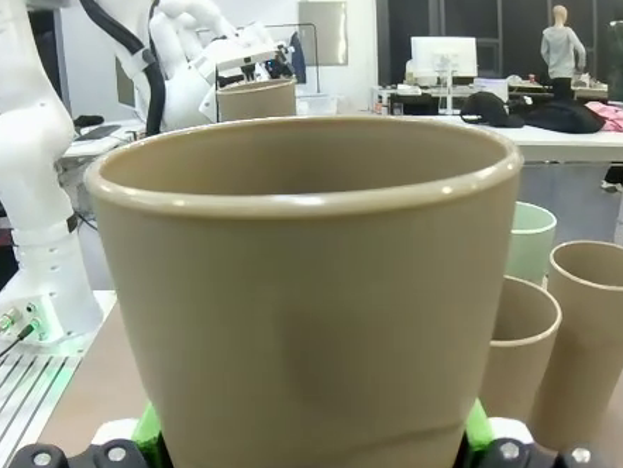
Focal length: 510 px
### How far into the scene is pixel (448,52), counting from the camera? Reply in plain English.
It's roughly 537.1 cm from the lens.

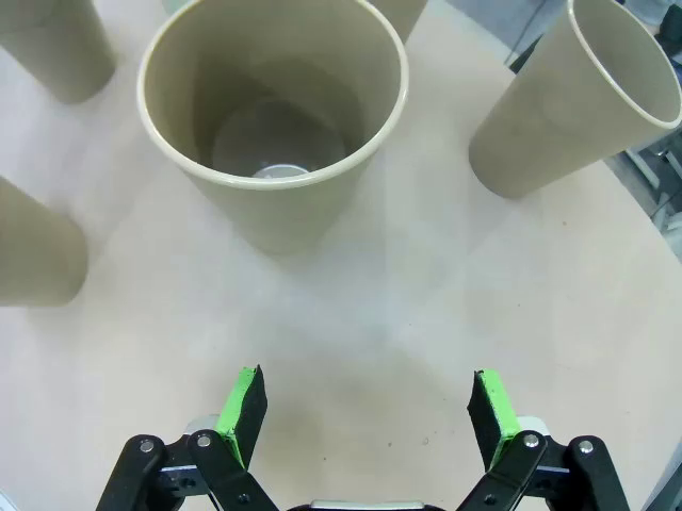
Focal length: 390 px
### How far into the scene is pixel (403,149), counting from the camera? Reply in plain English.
It's roughly 27.6 cm from the lens.

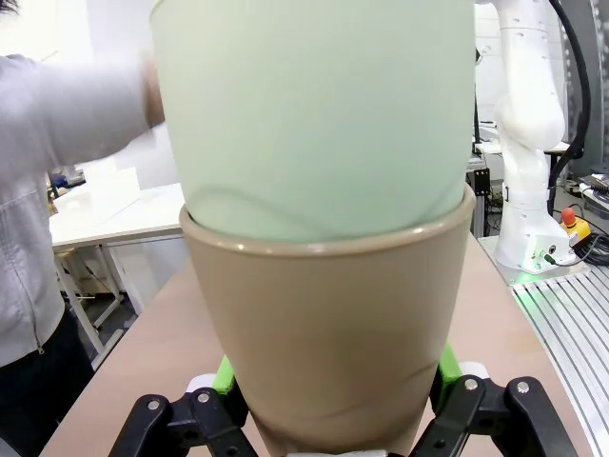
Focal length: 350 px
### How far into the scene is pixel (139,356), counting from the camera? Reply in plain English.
It's roughly 44.6 cm from the lens.

